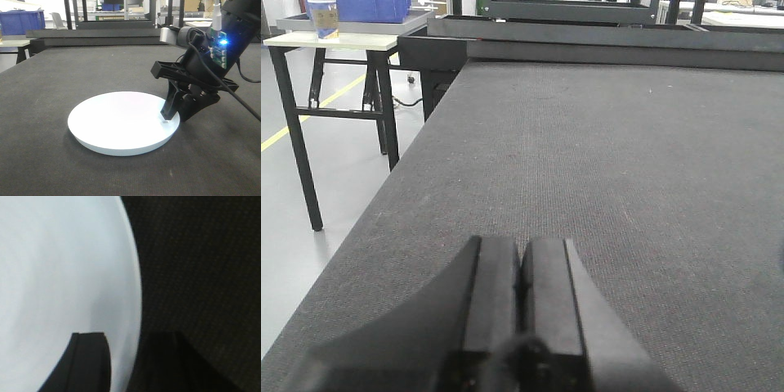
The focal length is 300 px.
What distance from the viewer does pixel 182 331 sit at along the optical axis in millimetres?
126

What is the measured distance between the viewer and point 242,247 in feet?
0.390

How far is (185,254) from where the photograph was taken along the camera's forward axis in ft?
0.405

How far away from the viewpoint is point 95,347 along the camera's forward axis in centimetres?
9.6

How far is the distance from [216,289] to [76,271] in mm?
59

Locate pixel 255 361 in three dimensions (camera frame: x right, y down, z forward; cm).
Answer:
(4.8, 2.6, 12.2)

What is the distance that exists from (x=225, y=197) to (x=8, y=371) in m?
0.124

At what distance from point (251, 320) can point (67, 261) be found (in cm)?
7.9

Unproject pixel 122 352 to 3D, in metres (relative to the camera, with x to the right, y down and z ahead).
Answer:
(-0.003, 0.024, 0.125)

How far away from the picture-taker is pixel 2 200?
135mm

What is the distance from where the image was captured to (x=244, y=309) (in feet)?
0.399

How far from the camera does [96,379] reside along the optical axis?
8.1cm

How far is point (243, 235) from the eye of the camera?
118 mm

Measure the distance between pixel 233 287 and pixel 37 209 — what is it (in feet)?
0.293

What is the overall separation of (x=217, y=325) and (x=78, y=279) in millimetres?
60

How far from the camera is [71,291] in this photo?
13.2 cm

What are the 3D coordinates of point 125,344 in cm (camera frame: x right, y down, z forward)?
(-0.2, 2.0, 12.4)

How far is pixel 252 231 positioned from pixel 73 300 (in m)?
0.078
